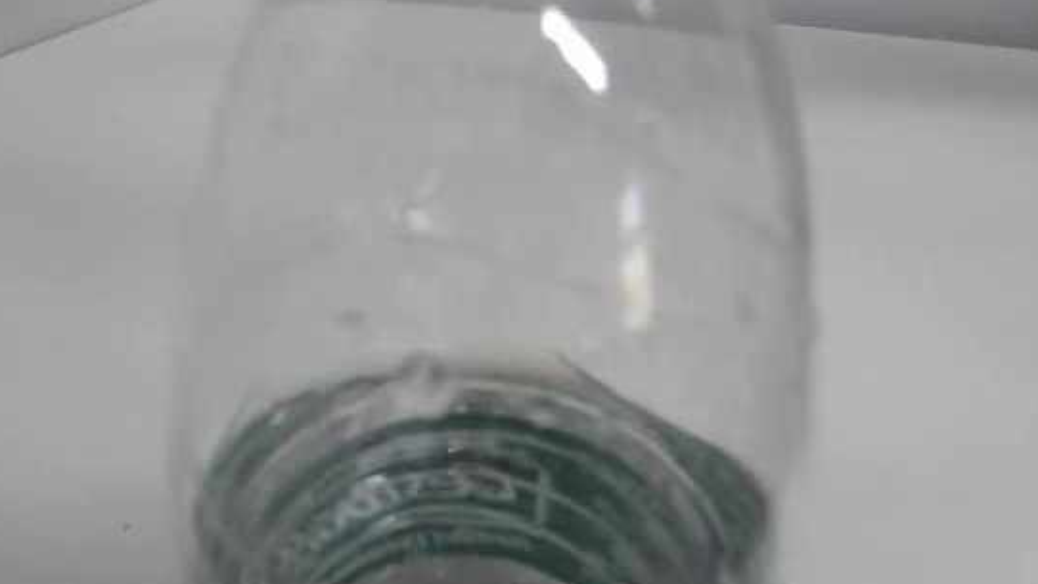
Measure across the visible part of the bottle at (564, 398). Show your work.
Physical size: about 18.0 cm
Endpoints: (177, 398), (805, 398)
Size in pixels = 805 - 177 = 628 px
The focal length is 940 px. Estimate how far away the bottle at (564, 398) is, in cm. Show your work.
Depth = focal length * physical size / size in pixels = 940 * 18.0 / 628 = 26.9 cm
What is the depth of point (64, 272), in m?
0.318
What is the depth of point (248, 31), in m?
0.548
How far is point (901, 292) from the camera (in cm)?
32.4
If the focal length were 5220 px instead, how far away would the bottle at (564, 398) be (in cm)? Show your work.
Depth = focal length * physical size / size in pixels = 5220 * 18.0 / 628 = 149.6 cm
